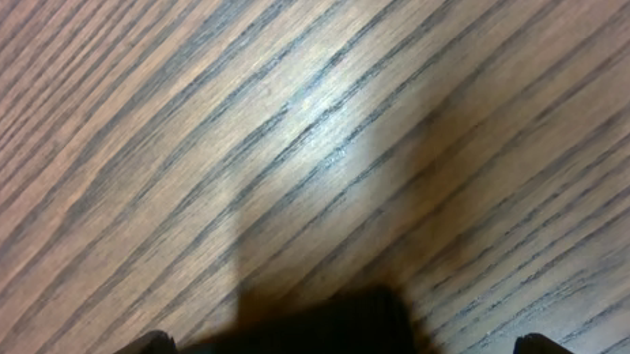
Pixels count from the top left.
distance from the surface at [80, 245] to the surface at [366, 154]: 93 mm
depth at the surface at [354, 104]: 119 mm
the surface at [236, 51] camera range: 123 mm
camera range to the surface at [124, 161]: 134 mm
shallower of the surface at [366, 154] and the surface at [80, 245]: the surface at [366, 154]
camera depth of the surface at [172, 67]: 128 mm
